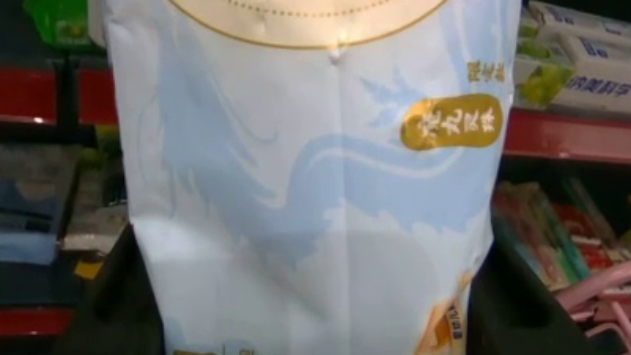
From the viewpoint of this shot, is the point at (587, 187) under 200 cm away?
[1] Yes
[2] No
[1] Yes
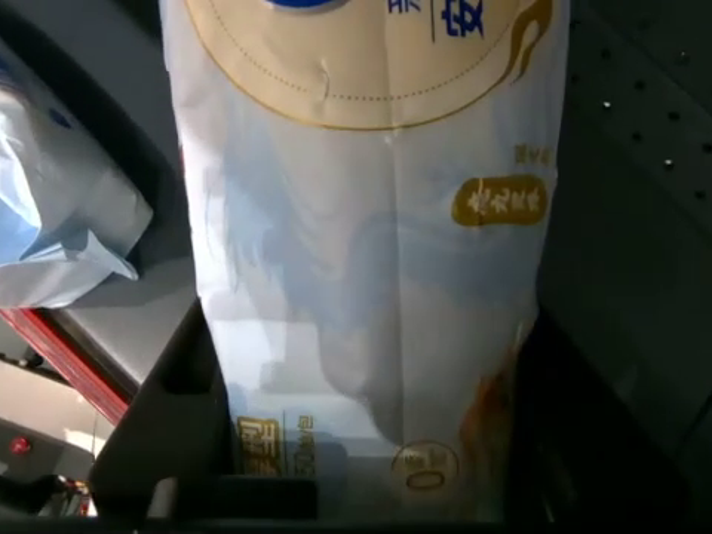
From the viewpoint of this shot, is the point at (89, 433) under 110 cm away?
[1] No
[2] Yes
[2] Yes
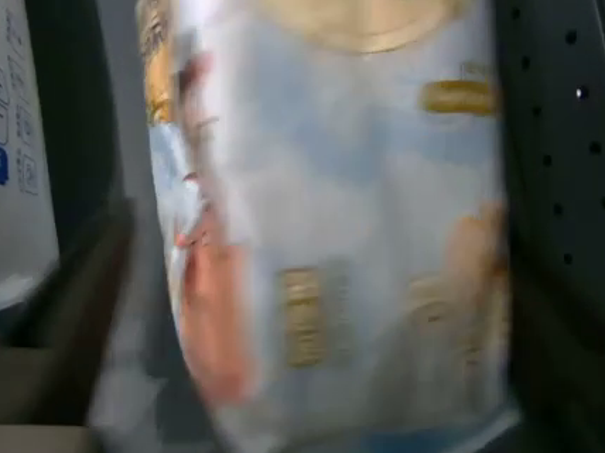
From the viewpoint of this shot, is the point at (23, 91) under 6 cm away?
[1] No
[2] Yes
[1] No
